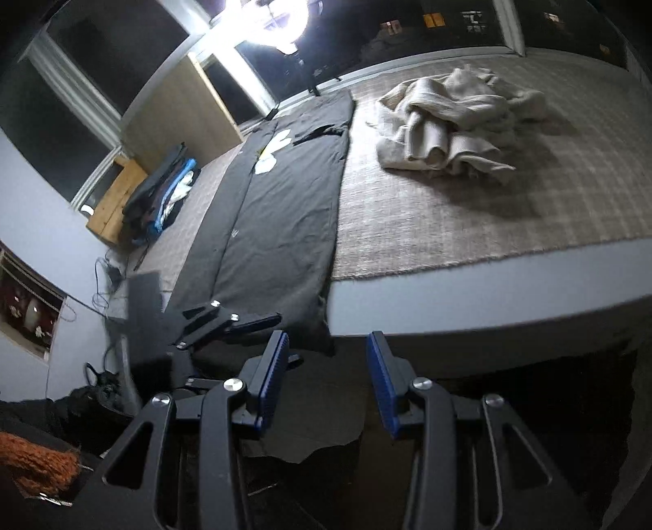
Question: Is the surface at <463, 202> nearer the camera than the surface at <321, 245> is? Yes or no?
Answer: Yes

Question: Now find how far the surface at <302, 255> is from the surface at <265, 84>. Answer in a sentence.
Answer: The actual distance between the surface at <265, 84> and the surface at <302, 255> is close to 73.1 centimetres.

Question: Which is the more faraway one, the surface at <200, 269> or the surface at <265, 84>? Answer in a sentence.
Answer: Of the surface at <200, 269> and the surface at <265, 84>, the one farther from the camera is the surface at <265, 84>.

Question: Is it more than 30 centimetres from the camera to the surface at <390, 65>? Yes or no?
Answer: Yes

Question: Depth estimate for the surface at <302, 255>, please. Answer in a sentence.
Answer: From the viewpoint of this photo, the surface at <302, 255> is 32.2 centimetres away.

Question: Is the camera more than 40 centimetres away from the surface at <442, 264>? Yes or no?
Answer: No

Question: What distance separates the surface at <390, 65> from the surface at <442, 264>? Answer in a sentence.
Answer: The surface at <442, 264> lies at a distance from the surface at <390, 65> of about 68.9 centimetres.

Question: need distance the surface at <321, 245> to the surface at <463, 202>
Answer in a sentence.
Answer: The Euclidean distance from the surface at <321, 245> to the surface at <463, 202> measures 18.1 centimetres.

